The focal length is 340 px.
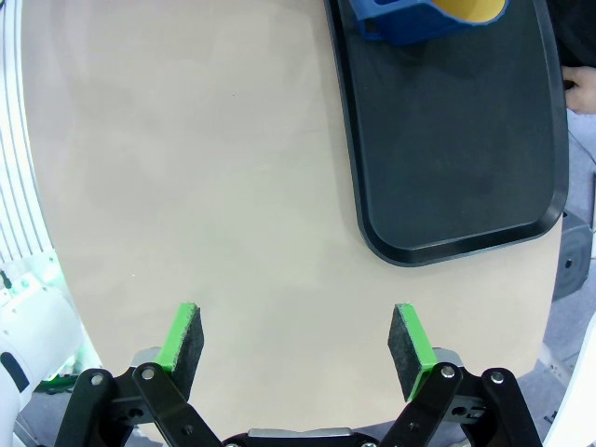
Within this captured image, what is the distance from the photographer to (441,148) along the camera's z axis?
0.298 metres

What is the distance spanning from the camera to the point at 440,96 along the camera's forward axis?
0.927 feet

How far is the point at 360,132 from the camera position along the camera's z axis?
0.948 ft

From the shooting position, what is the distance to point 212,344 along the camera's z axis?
1.141 feet

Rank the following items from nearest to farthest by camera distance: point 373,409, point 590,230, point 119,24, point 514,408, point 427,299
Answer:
point 514,408 < point 119,24 < point 427,299 < point 373,409 < point 590,230

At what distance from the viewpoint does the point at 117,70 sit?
10.26 inches

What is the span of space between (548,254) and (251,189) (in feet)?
1.207

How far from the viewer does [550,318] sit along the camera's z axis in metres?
1.460

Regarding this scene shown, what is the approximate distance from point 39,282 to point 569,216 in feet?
4.845

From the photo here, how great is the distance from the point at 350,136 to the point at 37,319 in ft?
1.643

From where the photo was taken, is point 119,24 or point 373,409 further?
point 373,409

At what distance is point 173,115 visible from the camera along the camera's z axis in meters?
0.278

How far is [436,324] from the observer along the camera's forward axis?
35.9 cm

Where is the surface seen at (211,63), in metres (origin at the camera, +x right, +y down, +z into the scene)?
(-0.078, -0.149, 0.267)

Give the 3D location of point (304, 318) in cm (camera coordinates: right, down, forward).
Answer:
(0.6, 9.2, 34.4)

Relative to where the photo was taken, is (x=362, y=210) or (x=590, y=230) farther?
(x=590, y=230)

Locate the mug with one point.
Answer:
(419, 14)

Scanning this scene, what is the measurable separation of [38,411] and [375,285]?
2249 millimetres
